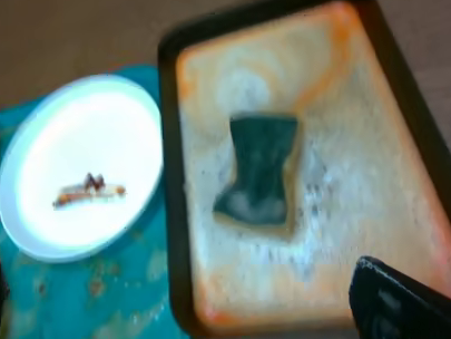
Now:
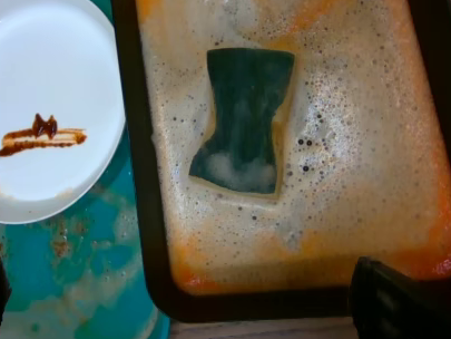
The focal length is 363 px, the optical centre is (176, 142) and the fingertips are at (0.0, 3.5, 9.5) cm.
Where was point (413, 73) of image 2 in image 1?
[398, 131]
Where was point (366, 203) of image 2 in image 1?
[372, 238]
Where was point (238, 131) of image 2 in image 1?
[254, 174]
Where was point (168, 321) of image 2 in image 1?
out of view
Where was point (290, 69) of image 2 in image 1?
[294, 128]
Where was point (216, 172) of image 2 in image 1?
[236, 208]
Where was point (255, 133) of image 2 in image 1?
[268, 176]
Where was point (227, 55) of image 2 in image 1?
[245, 118]
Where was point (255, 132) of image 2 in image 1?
[268, 175]
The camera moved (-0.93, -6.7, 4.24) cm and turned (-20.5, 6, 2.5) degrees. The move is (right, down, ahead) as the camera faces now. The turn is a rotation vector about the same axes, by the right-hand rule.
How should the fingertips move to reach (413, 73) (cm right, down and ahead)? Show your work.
Match in image 1: (398, 131)
Lens distortion: small
With the camera's turn undone = (398, 131) rotated by (20.5, -6, -2.5) degrees = (360, -11)
Disparity in y = -11 - 73 = -84 px
Pixels from centre = -11 - 142 = -153 px
Depth = (focal length × move down - pixels from centre × move ahead) / disparity = (363 × (-6.7) - (-153) × 4.24) / (-84) = (-2432.1 - (-648.72)) / (-84) = -1783.38 / (-84) = 21.2 cm
Right of the camera ≈ 14.1 cm
Down from the camera ≈ -4.1 cm
Offset = (right, down, depth) - fingertips = (14.1, -4.1, 21.2) - (0.0, 3.5, 9.5) = (14.1, -7.6, 11.7) cm
Between the fingers? no
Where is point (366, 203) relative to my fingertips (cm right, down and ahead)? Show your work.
Match in image 1: (372, 238)
Lens distortion: small
With the camera's turn undone = (372, 238) rotated by (20.5, -6, -2.5) degrees = (322, 97)
Disparity in y = 97 - 203 = -106 px
Pixels from centre = 97 - 142 = -45 px
Depth = (focal length × move down - pixels from centre × move ahead) / disparity = (363 × (-6.7) - (-45) × 4.24) / (-106) = (-2432.1 - (-190.8)) / (-106) = -2241.3 / (-106) = 21.1 cm
Right of the camera ≈ 11.2 cm
Down from the camera ≈ 3.6 cm
Offset = (right, down, depth) - fingertips = (11.2, 3.6, 21.1) - (0.0, 3.5, 9.5) = (11.2, 0.1, 11.6) cm
Between the fingers? no
